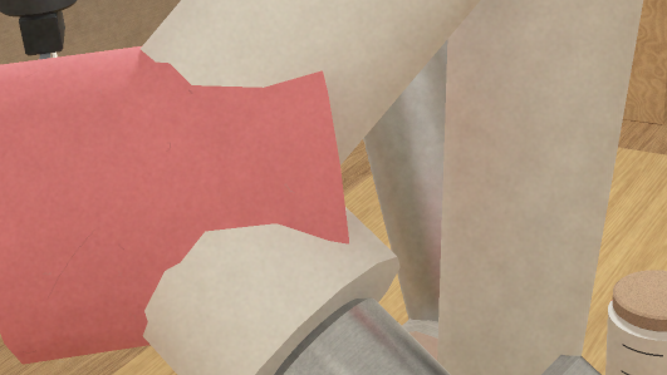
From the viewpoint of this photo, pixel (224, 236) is 28.7 cm away.
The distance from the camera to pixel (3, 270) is 28.3 cm.
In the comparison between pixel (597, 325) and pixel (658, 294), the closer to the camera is pixel (658, 294).
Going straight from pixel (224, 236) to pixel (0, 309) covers 6.8 cm.
